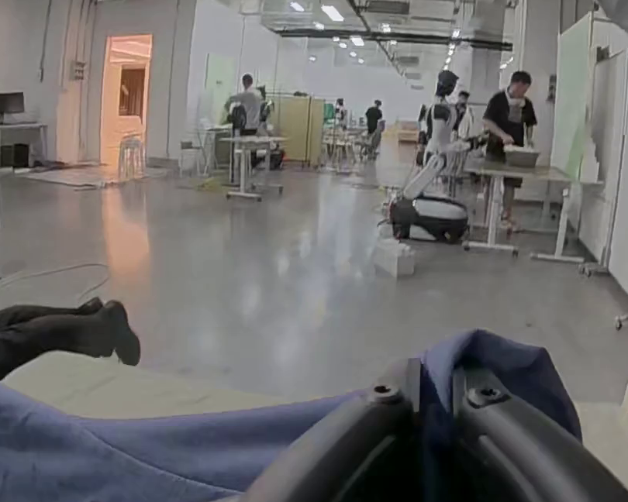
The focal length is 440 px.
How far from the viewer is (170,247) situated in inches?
146.27

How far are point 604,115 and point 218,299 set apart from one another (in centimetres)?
329.8

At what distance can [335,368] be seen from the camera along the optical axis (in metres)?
2.00

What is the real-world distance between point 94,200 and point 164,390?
4827 millimetres

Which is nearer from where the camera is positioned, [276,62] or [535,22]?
[535,22]

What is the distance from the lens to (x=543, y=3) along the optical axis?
14.662 feet

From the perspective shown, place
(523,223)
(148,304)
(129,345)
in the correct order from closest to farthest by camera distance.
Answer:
(129,345) → (148,304) → (523,223)

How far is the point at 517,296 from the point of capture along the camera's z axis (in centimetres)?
269.8

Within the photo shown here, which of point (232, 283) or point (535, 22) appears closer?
point (232, 283)

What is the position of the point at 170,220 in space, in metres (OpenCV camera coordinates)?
(-1.486, -0.272, 4.474)

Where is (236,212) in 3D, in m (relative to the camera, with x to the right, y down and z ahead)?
(-0.856, -0.400, 4.855)

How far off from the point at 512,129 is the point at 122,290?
3586 mm

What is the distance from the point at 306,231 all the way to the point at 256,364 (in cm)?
233.2

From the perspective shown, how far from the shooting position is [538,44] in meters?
4.58

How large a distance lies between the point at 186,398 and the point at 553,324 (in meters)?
2.09

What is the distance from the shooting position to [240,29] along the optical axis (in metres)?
7.14

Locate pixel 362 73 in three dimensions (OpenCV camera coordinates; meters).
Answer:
(0.705, -2.873, 6.735)

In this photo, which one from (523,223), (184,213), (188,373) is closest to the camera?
(188,373)

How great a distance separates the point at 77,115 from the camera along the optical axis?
690.8 centimetres

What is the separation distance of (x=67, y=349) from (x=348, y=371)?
119.2 centimetres

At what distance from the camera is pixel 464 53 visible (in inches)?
241.19

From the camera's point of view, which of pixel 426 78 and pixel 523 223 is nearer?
pixel 523 223

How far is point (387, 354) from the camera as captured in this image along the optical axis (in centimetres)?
209.7
